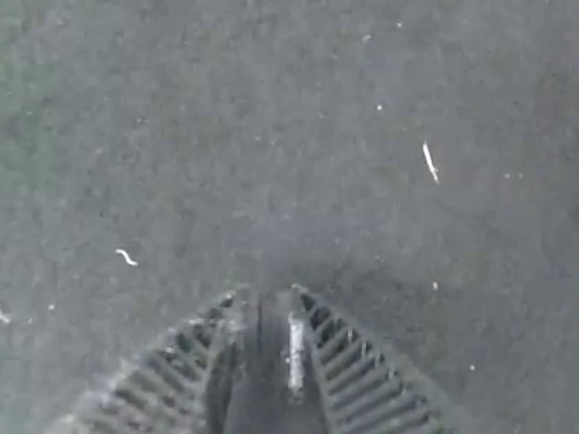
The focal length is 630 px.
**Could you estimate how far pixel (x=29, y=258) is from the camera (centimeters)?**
The camera is 13.8 cm from pixel (x=29, y=258).

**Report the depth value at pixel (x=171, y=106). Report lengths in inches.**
Somewhere near 5.7 in.

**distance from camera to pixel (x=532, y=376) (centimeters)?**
15.0 cm or so.

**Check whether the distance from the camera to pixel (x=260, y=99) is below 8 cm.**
No.

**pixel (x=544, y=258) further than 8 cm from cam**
Yes.

